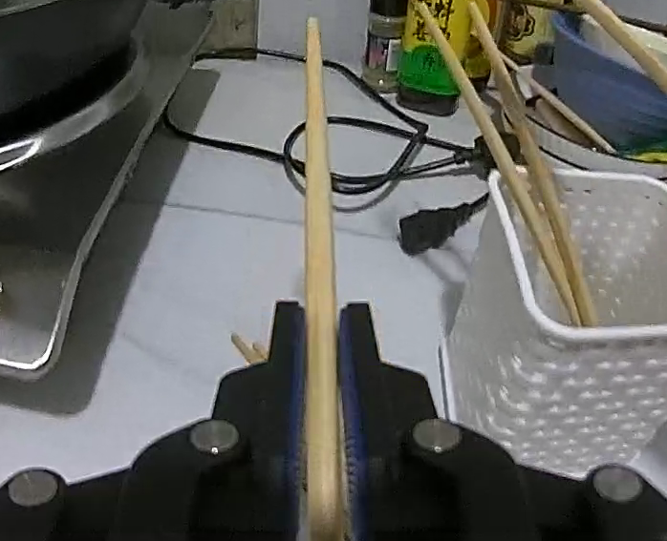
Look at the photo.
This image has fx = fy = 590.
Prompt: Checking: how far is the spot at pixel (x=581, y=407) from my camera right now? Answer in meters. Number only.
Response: 0.218

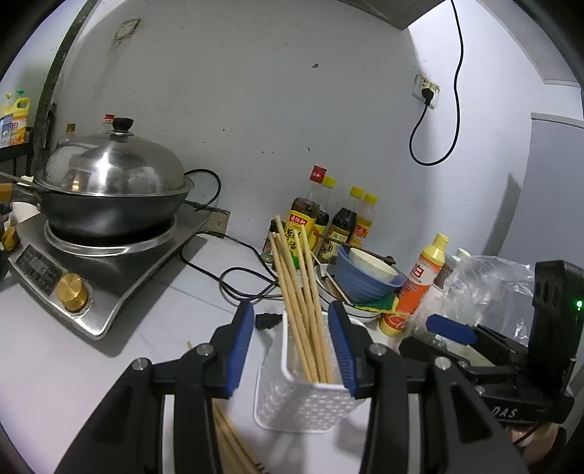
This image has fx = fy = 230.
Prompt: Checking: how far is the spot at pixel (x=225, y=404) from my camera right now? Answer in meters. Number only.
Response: 0.207

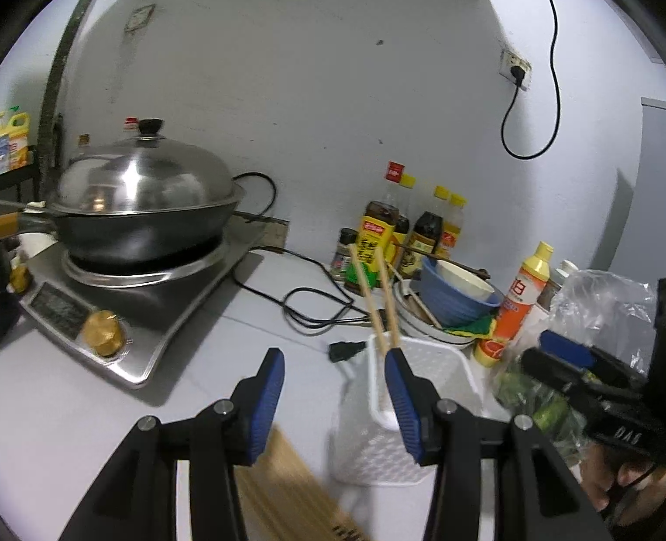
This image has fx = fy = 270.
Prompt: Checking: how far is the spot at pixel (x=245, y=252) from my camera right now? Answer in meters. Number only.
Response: 0.403

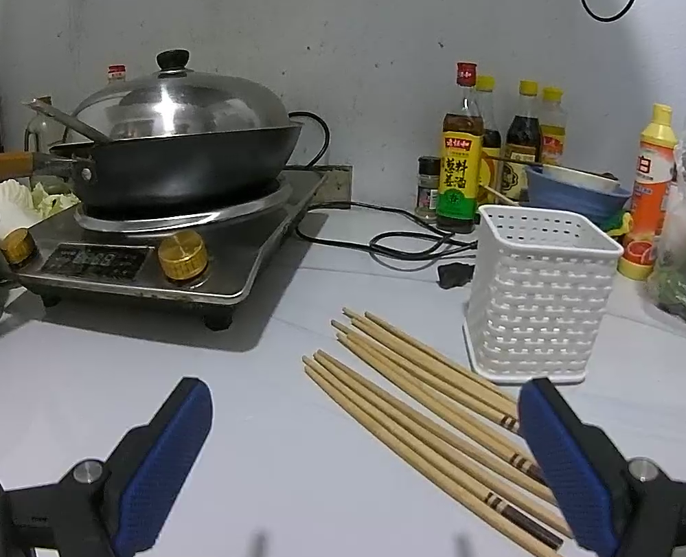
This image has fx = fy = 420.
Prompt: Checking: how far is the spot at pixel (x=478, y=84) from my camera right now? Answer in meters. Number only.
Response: 0.603

